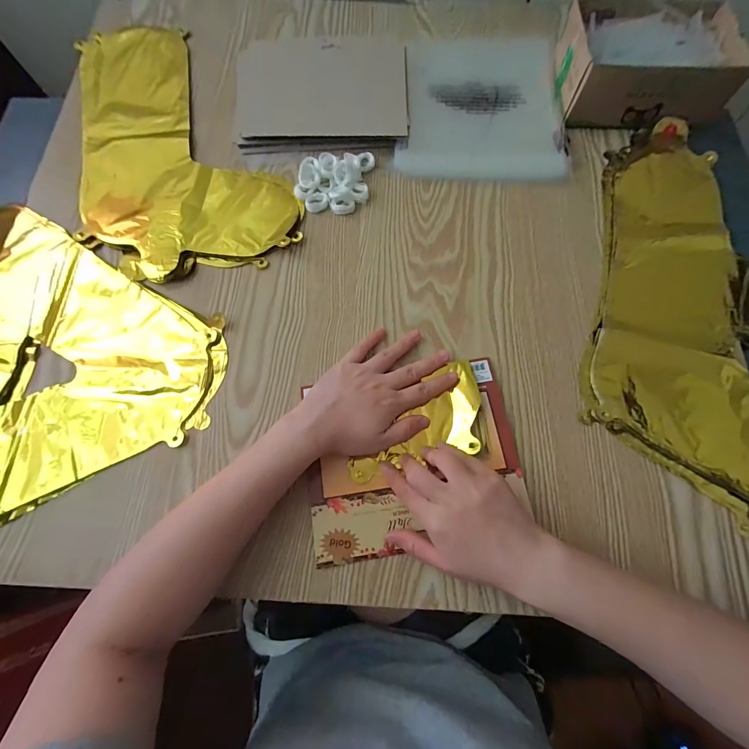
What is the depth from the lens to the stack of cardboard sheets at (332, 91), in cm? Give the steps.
Edges: (235, 93), (407, 89)
True size across the line of sight ≈ 22.5 cm
Size in the image = sqrt((407 - 235)^2 + (93 - 89)^2) = 172 px
Focal length ≈ 360 px
Distance from the camera = focal length * true size / size in the image = 360 * 22.5 / 172 = 47.1 cm
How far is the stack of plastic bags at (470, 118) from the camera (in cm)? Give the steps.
Edges: (393, 159), (568, 159)
True size across the line of sight ≈ 22.1 cm
Size in the image = 568 - 393 = 175 px
Distance from the camera = focal length * true size / size in the image = 360 * 22.1 / 175 = 45.5 cm
